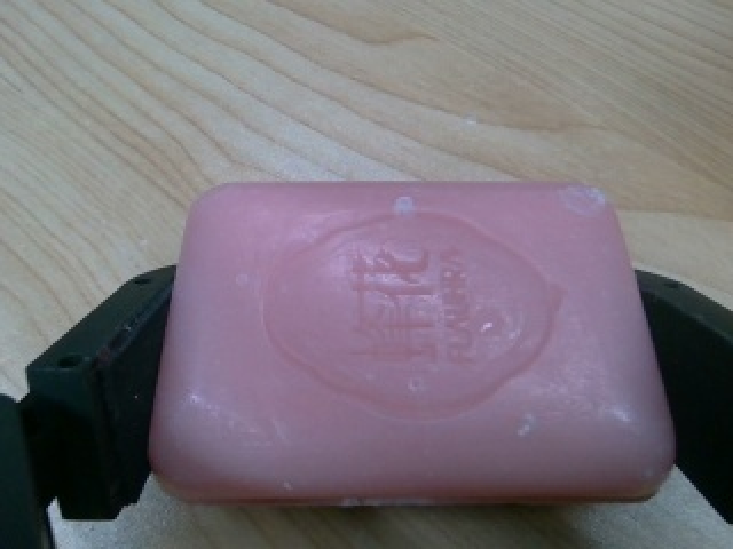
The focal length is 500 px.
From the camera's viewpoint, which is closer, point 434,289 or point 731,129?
point 434,289

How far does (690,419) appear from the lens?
0.073 metres

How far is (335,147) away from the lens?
0.408ft

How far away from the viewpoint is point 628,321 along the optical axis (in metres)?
0.075

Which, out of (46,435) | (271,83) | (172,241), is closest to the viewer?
(46,435)

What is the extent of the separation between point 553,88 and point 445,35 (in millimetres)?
34

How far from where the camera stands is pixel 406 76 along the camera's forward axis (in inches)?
5.32

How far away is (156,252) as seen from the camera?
0.111 meters

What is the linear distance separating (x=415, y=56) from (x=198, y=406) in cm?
11.2

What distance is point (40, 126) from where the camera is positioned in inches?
4.96

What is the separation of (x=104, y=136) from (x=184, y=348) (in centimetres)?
8.1

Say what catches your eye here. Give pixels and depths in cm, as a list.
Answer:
- light wooden table (44, 138): 12.4 cm
- pink rectangular soap bar (411, 344): 7.1 cm

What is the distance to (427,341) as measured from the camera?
0.232ft

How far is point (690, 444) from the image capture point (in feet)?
0.241

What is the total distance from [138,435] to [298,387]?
2.4 cm

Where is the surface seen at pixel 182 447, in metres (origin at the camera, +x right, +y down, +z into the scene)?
(-0.025, 0.023, 0.066)

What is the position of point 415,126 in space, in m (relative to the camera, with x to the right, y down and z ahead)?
(0.013, -0.038, 0.128)

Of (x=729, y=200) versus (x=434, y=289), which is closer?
(x=434, y=289)
